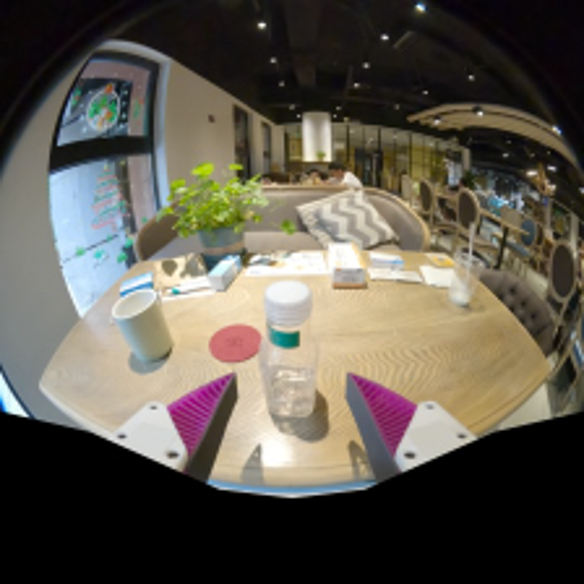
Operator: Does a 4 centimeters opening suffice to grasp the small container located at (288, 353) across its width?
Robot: No.
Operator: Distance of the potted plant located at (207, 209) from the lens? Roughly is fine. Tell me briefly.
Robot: About 53 centimeters.
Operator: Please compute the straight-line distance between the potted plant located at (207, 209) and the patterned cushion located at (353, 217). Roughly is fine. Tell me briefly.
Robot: About 97 centimeters.
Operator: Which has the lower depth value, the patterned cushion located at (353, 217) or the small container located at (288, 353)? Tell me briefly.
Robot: The closer one is the small container.
